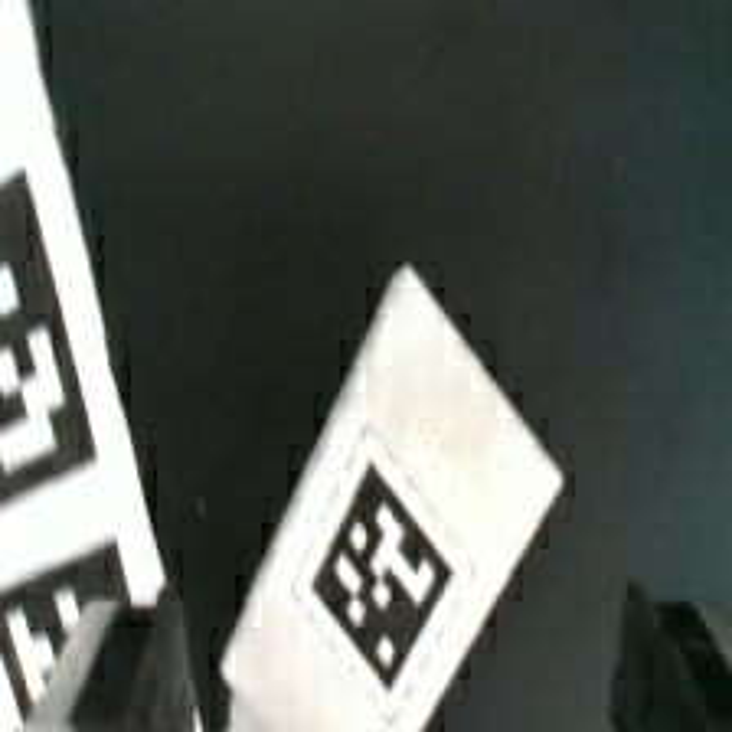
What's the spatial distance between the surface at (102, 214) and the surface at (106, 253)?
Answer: 0.6 centimeters.
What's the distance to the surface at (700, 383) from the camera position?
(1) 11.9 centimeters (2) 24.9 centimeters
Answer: 1
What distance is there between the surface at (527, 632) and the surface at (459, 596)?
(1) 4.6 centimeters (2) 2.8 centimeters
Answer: 1
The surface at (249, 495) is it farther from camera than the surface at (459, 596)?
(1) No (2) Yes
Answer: 2
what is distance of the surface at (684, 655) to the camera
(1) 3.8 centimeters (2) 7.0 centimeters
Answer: 2
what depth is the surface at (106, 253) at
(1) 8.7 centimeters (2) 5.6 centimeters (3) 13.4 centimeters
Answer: 3
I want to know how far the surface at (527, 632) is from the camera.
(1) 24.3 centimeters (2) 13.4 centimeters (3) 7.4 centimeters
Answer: 2
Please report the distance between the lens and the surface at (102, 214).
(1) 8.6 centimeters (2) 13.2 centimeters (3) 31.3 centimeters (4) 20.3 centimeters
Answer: 2
